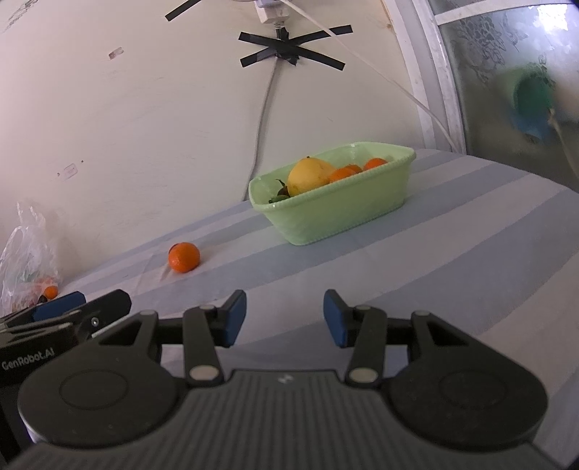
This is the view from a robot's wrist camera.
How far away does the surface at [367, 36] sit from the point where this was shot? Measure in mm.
424 millimetres.

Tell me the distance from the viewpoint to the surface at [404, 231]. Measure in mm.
219 millimetres.

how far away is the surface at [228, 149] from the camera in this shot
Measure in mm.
479 millimetres.

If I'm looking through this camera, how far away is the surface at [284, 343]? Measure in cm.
16 centimetres.

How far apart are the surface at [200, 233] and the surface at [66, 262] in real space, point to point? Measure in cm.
40 centimetres.

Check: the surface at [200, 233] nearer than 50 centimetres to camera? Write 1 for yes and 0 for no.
1

